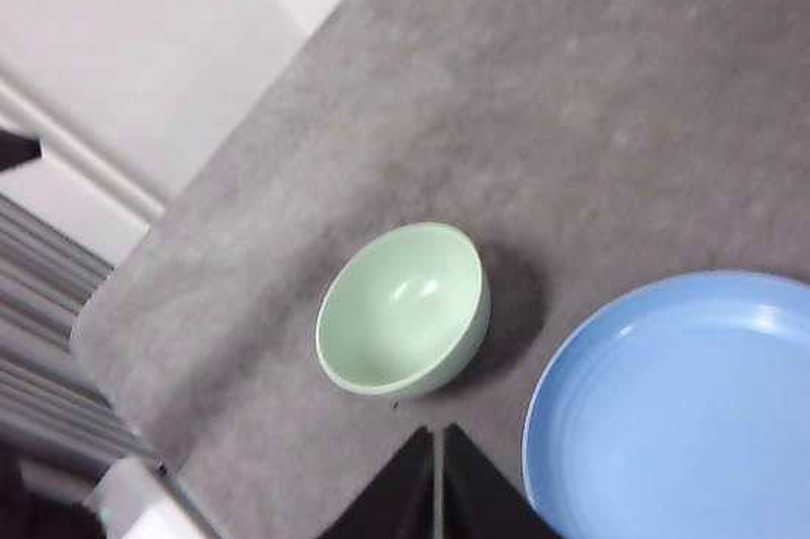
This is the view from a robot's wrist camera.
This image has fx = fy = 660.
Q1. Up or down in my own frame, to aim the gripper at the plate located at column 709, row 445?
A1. down

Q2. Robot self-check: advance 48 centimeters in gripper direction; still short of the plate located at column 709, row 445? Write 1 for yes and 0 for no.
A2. 0

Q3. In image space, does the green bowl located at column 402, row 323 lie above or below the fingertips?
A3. above

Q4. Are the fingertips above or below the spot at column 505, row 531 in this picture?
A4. above

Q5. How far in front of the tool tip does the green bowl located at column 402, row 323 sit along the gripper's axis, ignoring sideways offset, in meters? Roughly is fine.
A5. 0.37 meters

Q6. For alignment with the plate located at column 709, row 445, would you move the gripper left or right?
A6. right

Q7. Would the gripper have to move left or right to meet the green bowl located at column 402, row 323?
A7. left

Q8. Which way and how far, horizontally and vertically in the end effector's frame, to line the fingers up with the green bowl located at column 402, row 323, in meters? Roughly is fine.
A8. left 0.03 meters / down 0.14 meters

